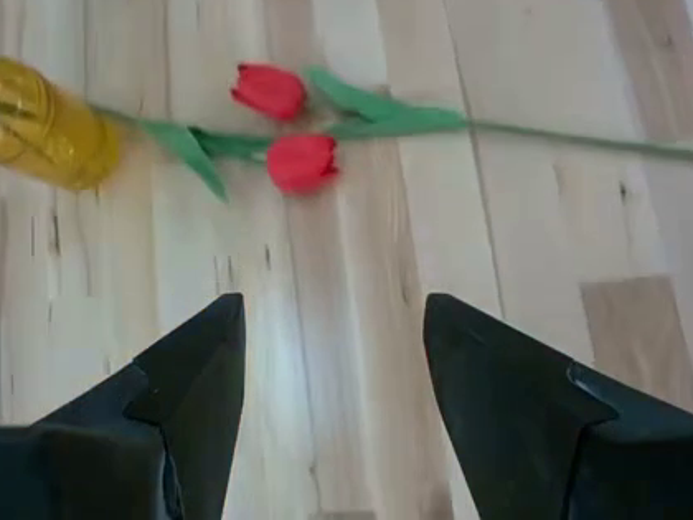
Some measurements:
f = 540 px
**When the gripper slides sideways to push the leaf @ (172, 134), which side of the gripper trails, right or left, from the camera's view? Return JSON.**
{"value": "right"}

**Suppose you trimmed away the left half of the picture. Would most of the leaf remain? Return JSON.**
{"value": "no"}

